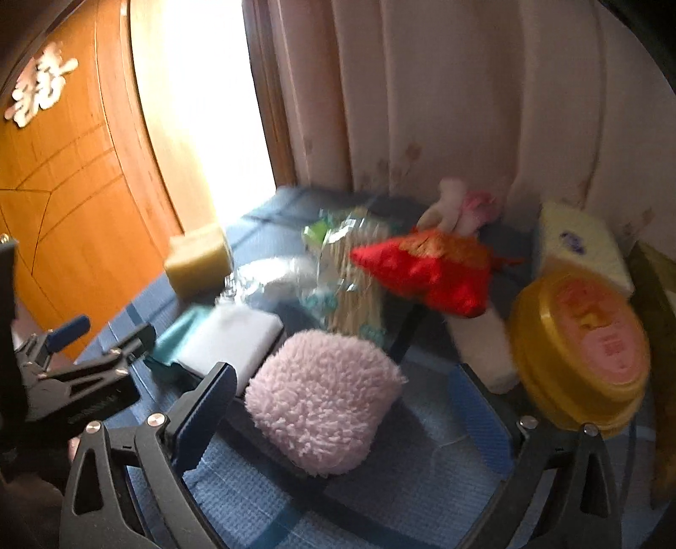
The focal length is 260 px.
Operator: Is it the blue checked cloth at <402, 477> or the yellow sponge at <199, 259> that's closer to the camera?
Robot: the blue checked cloth
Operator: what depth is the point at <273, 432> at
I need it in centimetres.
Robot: 10.2 centimetres
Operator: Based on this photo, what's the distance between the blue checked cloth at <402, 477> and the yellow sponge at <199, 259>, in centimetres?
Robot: 22.0 centimetres
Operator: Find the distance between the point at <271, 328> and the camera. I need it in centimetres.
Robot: 15.5 centimetres
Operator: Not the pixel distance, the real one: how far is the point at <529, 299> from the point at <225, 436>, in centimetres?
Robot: 19.5 centimetres
